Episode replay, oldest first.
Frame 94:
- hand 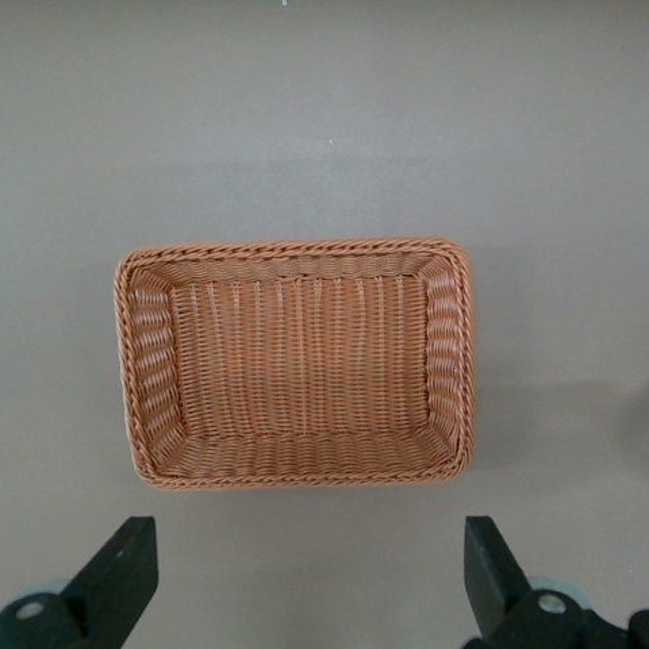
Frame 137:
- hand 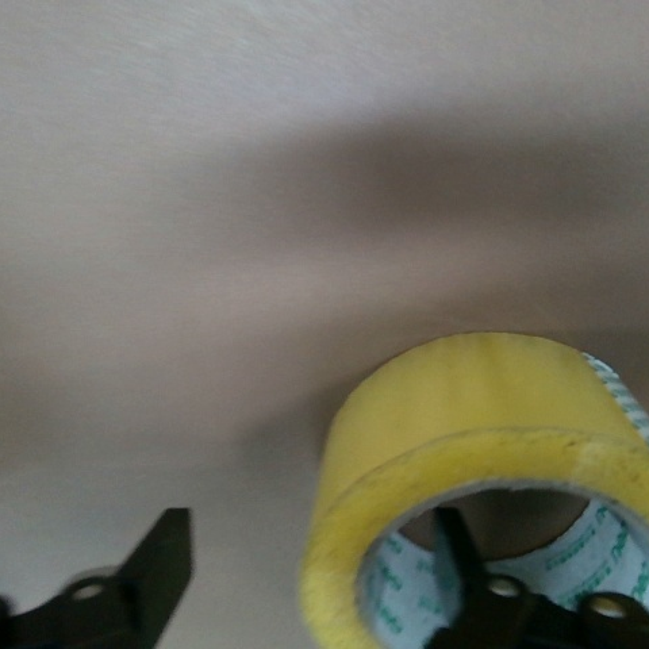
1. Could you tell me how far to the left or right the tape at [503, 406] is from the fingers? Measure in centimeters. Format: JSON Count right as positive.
{"right_cm": 4.5}
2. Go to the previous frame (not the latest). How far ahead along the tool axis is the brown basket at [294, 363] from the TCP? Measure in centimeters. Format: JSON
{"estimate_cm": 39.9}
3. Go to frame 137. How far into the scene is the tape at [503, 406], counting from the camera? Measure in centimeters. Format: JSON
{"estimate_cm": 11.4}
